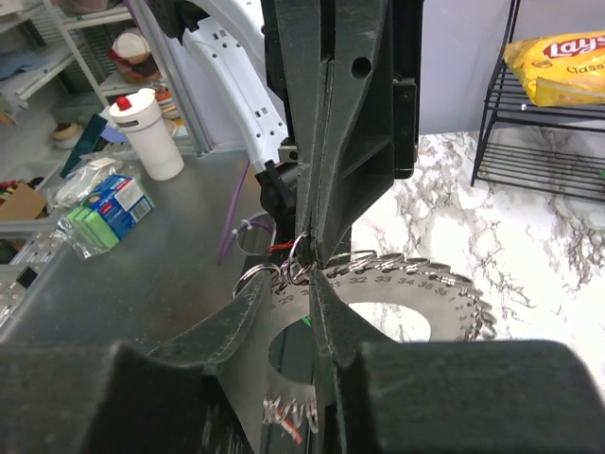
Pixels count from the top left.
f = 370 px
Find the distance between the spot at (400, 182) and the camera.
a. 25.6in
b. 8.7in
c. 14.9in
a.
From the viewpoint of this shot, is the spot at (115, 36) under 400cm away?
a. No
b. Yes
b.
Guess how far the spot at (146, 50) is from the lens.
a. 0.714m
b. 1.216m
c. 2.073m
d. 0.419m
c.
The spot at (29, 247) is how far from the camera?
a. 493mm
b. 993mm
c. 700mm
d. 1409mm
c.
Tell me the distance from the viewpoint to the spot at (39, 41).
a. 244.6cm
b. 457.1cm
a.
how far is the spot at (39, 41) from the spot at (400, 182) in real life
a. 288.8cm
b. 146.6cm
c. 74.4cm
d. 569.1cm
a.
